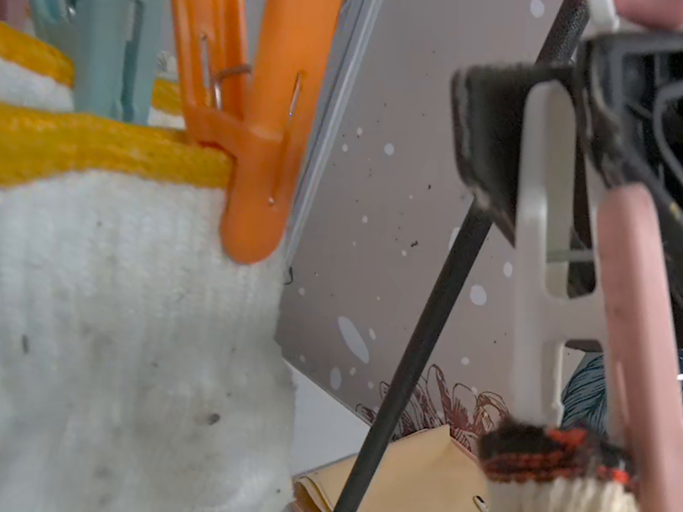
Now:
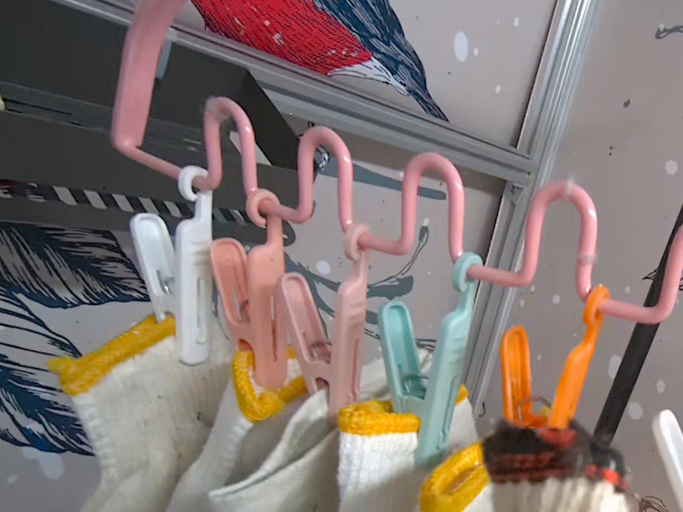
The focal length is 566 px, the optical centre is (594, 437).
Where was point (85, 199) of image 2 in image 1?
out of view
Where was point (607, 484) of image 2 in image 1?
moved
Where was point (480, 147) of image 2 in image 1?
out of view
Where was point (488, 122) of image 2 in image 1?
out of view
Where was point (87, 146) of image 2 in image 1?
out of view
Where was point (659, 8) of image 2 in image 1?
out of view
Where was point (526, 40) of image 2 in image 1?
out of view
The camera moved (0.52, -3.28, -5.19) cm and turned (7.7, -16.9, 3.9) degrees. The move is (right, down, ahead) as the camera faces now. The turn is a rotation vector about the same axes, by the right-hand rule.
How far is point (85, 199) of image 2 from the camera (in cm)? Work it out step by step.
In image 1: out of view, so can't triangulate
Depth ≈ 33.2 cm
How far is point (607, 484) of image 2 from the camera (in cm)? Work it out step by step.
In image 1: it moved, so can't triangulate
Depth ≈ 8.3 cm
